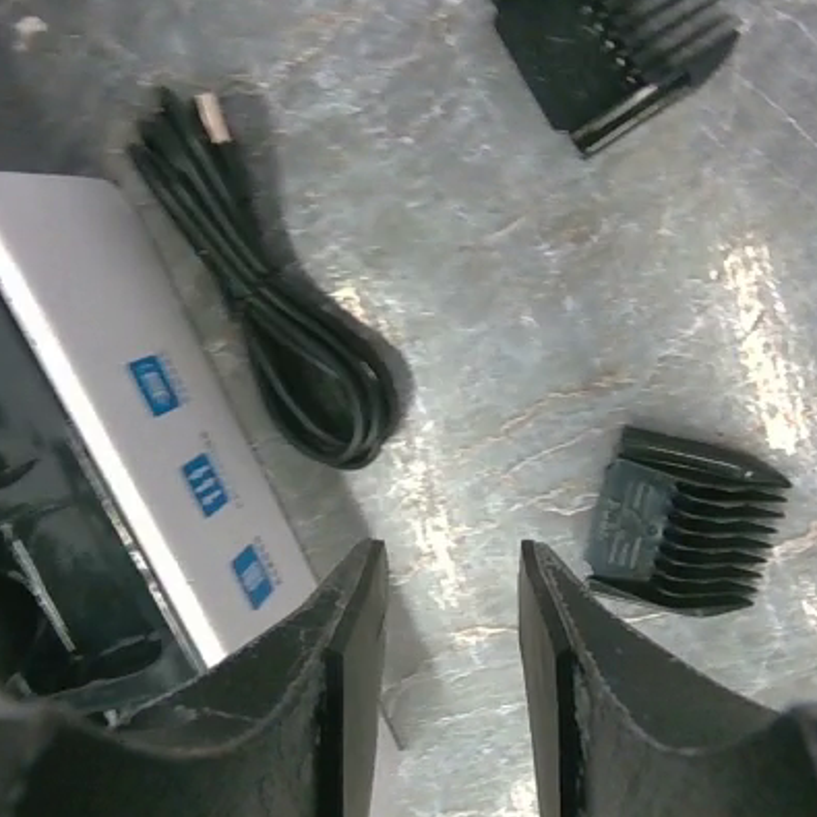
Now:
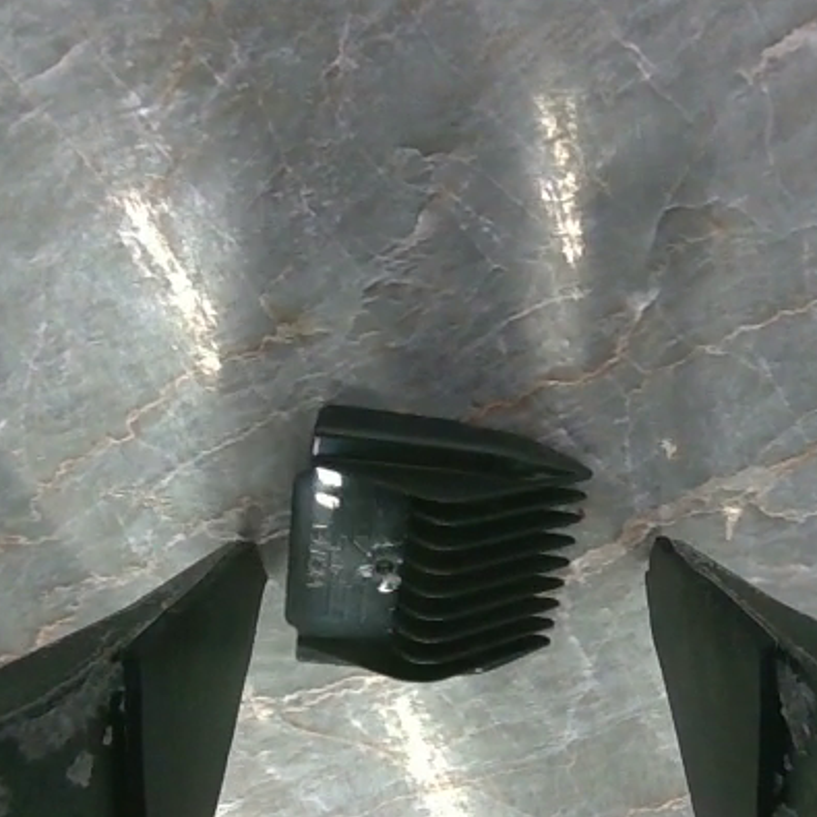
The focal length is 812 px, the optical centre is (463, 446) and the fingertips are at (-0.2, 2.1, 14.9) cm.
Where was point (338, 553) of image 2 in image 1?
[621, 520]
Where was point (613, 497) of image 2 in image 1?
[805, 504]
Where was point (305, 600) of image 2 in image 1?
[597, 550]
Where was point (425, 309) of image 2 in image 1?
[694, 372]
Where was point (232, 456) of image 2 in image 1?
[561, 455]
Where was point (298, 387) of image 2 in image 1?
[610, 415]
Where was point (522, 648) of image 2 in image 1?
[731, 603]
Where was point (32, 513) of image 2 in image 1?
[433, 481]
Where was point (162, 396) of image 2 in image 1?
[526, 414]
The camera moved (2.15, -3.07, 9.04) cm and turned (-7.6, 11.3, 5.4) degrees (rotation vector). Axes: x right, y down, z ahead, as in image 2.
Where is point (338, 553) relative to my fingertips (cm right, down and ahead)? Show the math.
Same point in image 1: (621, 520)
Lens distortion: small
Corrected for the turn = (621, 520) rotated by (7.6, -11.3, -5.4) degrees = (460, 404)
Disparity in y = 404 - 553 = -149 px
Pixels from centre = 404 - 446 = -42 px
Depth = (focal length * move down - pixels from centre * move ahead) / disparity = (812 * (-3.07) - (-42) * 9.04) / (-149) = (-2492.84 - (-379.68)) / (-149) = -2113.16 / (-149) = 14.2 cm
Right of the camera = (x - centre x) * depth / focal length = (338 - 463) * 14.2 / 812 = -2.2 cm
Down from the camera = (y - centre y) * depth / focal length = (553 - 446) * 14.2 / 812 = 1.9 cm
Offset = (right, down, depth) - fingertips = (-2.2, 1.9, 14.2) - (-0.2, 2.1, 14.9) = (-2.0, -0.2, -0.7) cm
Between the fingers? maybe
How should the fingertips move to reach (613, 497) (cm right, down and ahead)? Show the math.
Same point in image 1: (805, 504)
Lens distortion: small
Corrected for the turn = (805, 504) rotated by (7.6, -11.3, -5.4) degrees = (628, 372)
Disparity in y = 372 - 497 = -125 px
Pixels from centre = 372 - 446 = -74 px
Depth = (focal length * move down - pixels from centre * move ahead) / disparity = (812 * (-3.07) - (-74) * 9.04) / (-125) = (-2492.84 - (-668.96)) / (-125) = -1823.88 / (-125) = 14.6 cm
Right of the camera = (x - centre x) * depth / focal length = (613 - 463) * 14.6 / 812 = 2.7 cm
Down from the camera = (y - centre y) * depth / focal length = (497 - 446) * 14.6 / 812 = 0.9 cm
Offset = (right, down, depth) - fingertips = (2.7, 0.9, 14.6) - (-0.2, 2.1, 14.9) = (2.9, -1.2, -0.3) cm
Between the fingers? maybe
